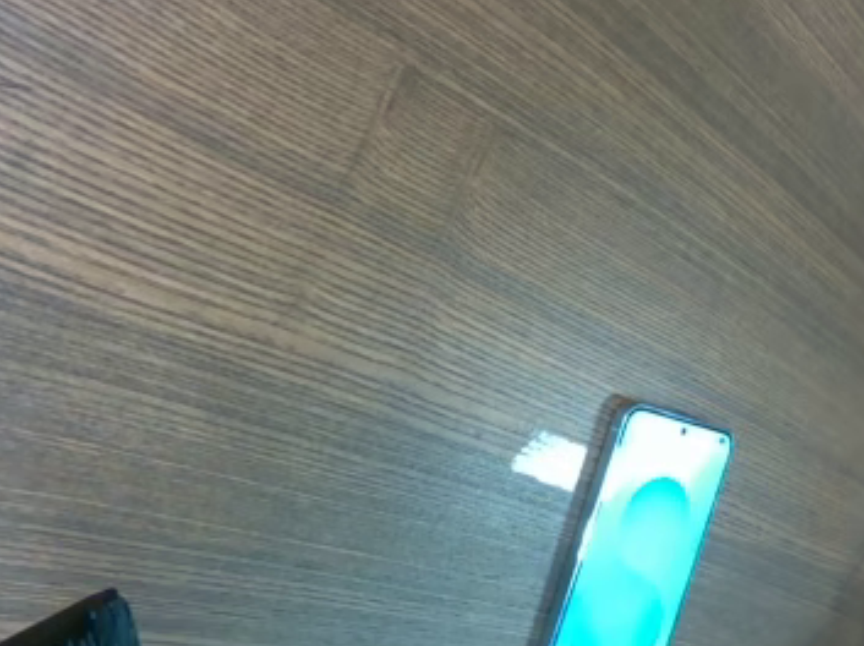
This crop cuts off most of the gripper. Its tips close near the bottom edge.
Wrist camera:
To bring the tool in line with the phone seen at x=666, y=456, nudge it right.
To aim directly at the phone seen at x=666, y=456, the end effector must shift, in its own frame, down.
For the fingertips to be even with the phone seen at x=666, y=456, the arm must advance 0.209 m.
